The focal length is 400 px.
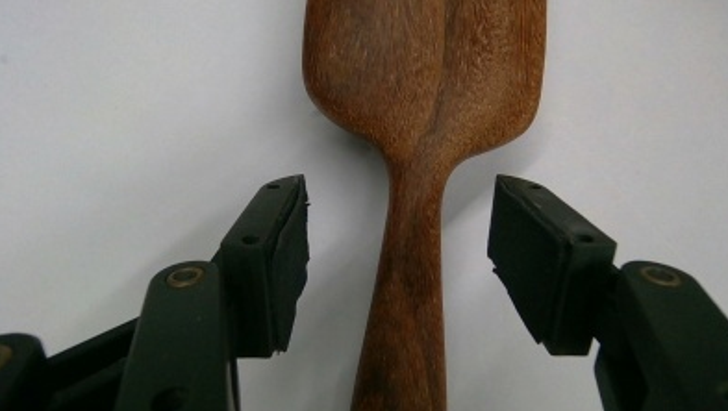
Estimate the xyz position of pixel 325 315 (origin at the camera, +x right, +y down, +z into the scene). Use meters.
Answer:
(-0.014, 0.039, 0.142)

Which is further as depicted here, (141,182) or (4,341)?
(141,182)

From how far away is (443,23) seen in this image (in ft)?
0.414

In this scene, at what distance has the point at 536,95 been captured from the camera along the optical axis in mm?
133

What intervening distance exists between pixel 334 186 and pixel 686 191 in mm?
153

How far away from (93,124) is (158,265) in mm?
59

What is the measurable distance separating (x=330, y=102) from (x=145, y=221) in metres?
0.078

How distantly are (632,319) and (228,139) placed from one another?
13.8 centimetres

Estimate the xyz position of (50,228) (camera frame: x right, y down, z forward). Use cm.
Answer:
(-10.7, 0.8, 13.9)

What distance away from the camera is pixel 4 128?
0.145 metres

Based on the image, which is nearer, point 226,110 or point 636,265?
point 636,265

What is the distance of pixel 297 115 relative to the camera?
0.523ft

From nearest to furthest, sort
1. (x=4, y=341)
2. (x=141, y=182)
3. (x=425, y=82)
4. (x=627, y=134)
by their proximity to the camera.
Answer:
(x=4, y=341) → (x=425, y=82) → (x=141, y=182) → (x=627, y=134)

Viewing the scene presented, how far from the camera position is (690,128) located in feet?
0.587

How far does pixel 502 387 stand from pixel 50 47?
8.31 inches

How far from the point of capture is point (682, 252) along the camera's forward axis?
16.4 centimetres

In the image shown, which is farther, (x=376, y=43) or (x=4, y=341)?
(x=376, y=43)

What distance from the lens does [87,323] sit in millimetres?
133

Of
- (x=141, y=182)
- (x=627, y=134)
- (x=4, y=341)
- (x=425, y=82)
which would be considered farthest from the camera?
(x=627, y=134)

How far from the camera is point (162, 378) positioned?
51mm

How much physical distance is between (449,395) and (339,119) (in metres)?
0.103

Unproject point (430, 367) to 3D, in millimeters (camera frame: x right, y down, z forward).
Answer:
(19, 47, 115)

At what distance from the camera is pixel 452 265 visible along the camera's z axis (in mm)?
152
